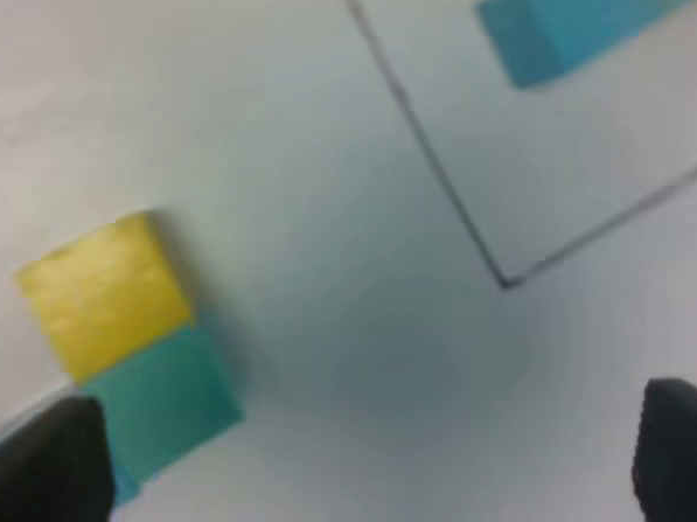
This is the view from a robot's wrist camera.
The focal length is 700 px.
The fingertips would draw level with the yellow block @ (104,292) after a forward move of 10.7 centimeters.
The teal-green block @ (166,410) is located 12.2 centimeters from the end effector's fingertips.
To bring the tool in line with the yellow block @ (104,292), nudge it left.
